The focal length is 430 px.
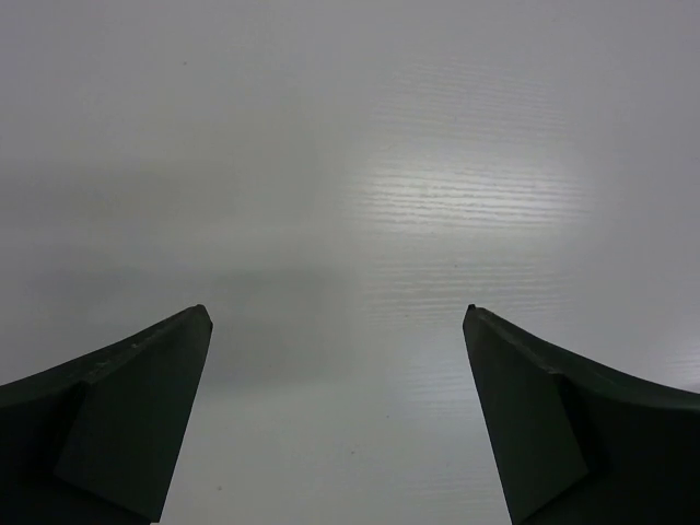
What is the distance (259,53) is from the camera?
238mm

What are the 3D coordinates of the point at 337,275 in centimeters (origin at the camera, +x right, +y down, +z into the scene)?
(-1.0, 0.7, 26.1)

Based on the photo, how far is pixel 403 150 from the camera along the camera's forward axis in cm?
25.6

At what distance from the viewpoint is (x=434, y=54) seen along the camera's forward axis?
252 millimetres

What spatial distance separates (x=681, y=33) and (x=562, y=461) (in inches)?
12.40

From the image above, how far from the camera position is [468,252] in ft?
0.888

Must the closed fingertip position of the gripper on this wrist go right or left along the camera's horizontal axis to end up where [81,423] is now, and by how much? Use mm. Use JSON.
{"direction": "left", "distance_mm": 44}

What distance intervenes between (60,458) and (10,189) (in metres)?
0.219

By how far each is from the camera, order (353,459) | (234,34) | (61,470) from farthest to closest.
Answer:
(353,459)
(234,34)
(61,470)

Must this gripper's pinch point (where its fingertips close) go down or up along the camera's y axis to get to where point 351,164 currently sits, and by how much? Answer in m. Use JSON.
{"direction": "up", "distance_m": 0.077}

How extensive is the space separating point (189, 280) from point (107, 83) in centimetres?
11.5

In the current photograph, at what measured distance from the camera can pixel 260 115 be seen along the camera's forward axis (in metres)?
0.243

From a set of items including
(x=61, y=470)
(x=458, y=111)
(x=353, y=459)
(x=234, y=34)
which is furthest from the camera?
(x=353, y=459)

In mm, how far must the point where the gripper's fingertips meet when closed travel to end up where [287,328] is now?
119

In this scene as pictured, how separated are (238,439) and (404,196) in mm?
182

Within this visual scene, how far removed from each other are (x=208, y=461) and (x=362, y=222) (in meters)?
0.176

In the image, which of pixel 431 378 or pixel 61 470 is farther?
pixel 431 378

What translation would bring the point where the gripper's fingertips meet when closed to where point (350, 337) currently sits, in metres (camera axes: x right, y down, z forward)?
(0.004, 0.028, 0.118)

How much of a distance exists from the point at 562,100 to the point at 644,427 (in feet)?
0.852

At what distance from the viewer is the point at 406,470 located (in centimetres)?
28.5

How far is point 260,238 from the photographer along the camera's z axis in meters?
0.252

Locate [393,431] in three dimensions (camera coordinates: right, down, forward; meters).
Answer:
(0.026, 0.110, 0.280)

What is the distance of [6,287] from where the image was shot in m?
0.236

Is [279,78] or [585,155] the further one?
[585,155]

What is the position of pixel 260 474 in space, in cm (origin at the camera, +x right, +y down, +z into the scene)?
(-5.9, 13.4, 27.1)

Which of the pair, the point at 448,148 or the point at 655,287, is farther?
the point at 655,287

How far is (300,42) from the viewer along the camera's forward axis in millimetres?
240
